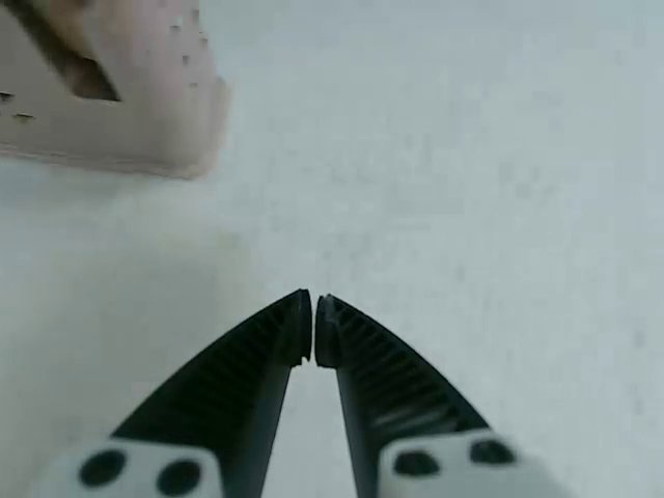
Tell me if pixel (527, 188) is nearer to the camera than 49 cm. Yes.
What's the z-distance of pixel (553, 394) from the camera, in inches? About 8.8 in from the camera.
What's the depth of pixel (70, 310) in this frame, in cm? The camera is 22.5 cm from pixel (70, 310).
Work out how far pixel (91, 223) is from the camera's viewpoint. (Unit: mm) 243 mm.
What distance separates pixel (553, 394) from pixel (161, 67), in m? About 0.225 m, straight-line.
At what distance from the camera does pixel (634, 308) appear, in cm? Roughly 24.4 cm.
